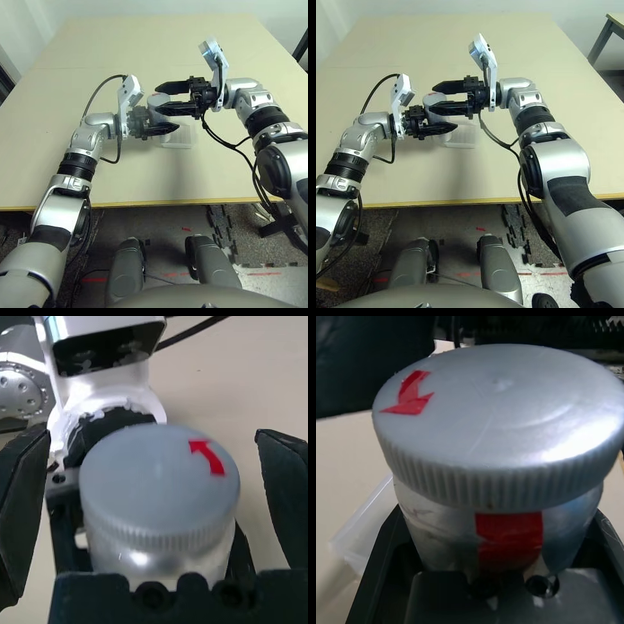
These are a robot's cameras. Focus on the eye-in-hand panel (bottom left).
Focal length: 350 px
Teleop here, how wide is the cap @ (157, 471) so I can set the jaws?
4.7 cm
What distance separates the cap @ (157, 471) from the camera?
10.7 cm
